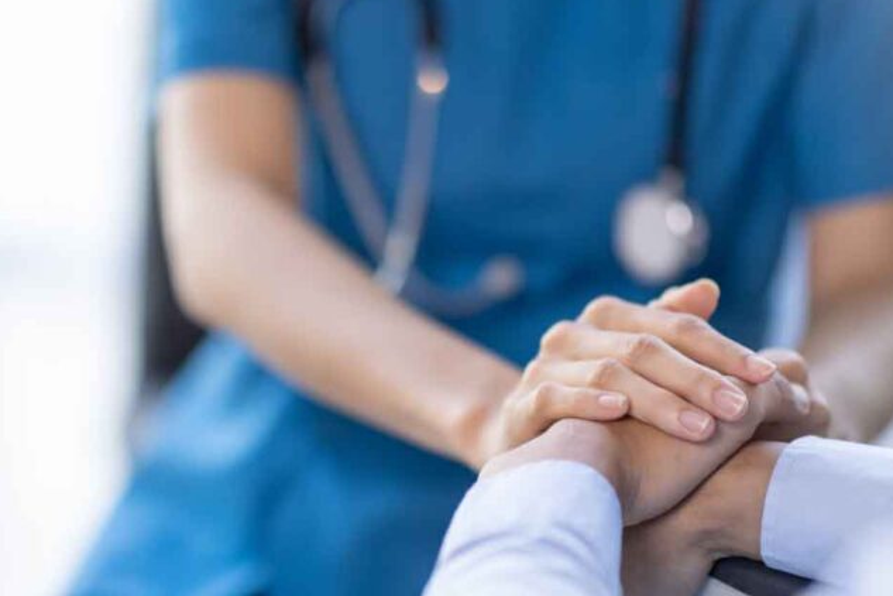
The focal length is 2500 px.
Depth estimate for the stethoscope chest piece at column 659, row 232, please.
A) 8.8 feet
B) 2.3 feet
C) 17.2 feet
D) 4.5 feet
-> D
i need the depth for the surface at column 476, row 100
A) 2.5 feet
B) 4.6 feet
C) 8.4 feet
-> B
If I'm looking through this camera, how far away is the surface at column 751, row 565?
A) 2.0 feet
B) 3.3 feet
-> B
